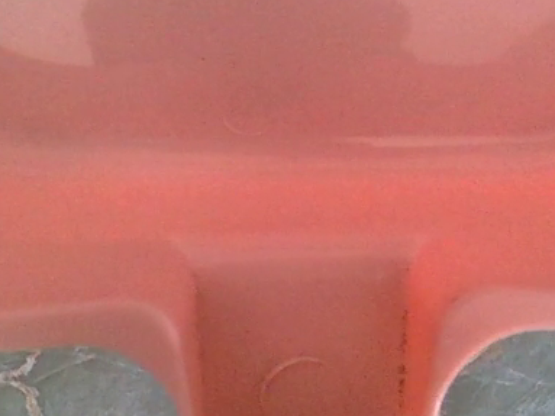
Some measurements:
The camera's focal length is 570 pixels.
Input: Could you check which is nearer to the camera, point (431, 109) or point (468, 406)?
Output: Point (431, 109).
Input: Range to point (205, 405)?
Output: 5.9 centimetres.
Input: What's the distance to point (245, 55) from the camera position?
Output: 7.6 centimetres.
